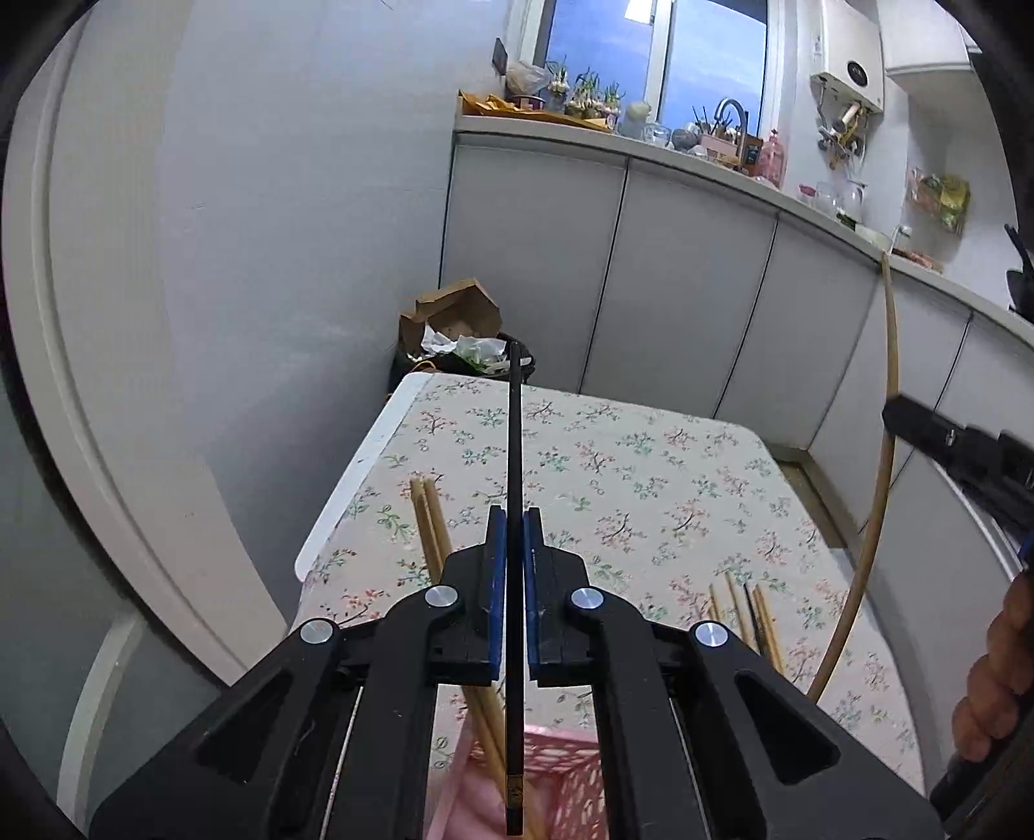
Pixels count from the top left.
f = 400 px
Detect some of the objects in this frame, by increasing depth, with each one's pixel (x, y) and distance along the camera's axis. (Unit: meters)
black trash bag: [402, 364]; 0.735 m
cardboard box: [463, 307]; 0.833 m
pink soap bottle: [772, 158]; 1.046 m
potted green plant: [612, 95]; 1.078 m
glass jar: [654, 134]; 1.150 m

